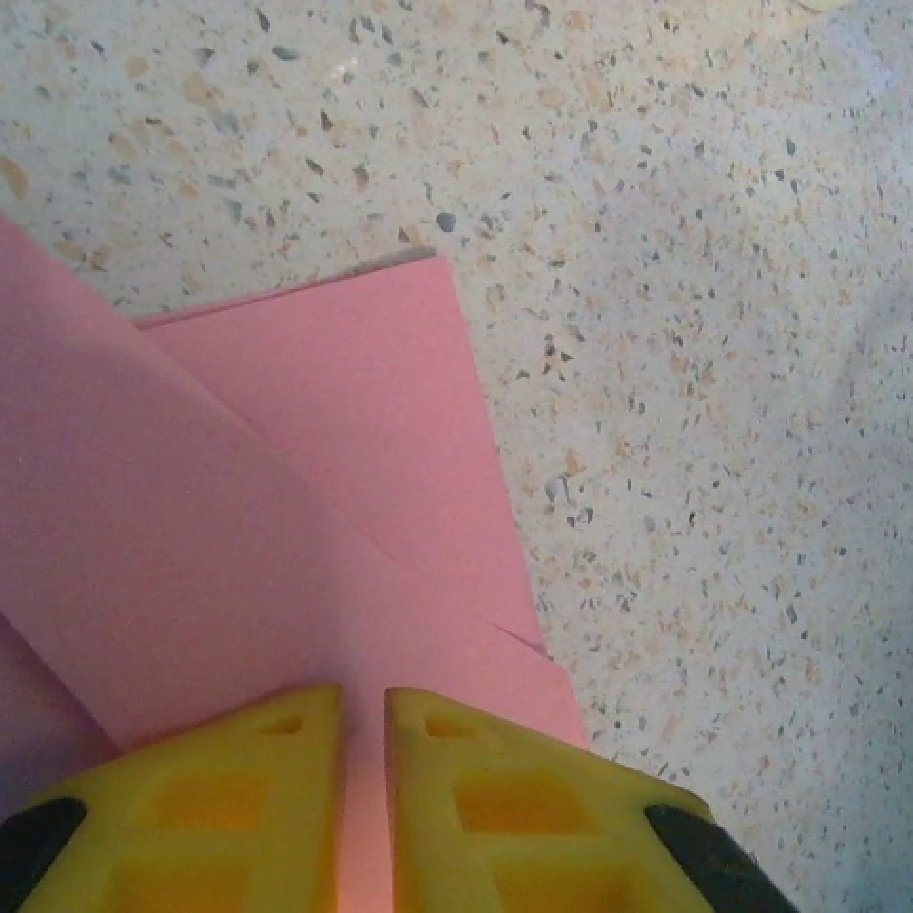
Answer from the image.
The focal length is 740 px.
Query: Left or right: which way must the jaws travel to line up with the paper @ <164, 495>?
Result: Left
Query: What is the depth value of the paper @ <164, 495>, in mm?
Result: Roughly 81 millimetres
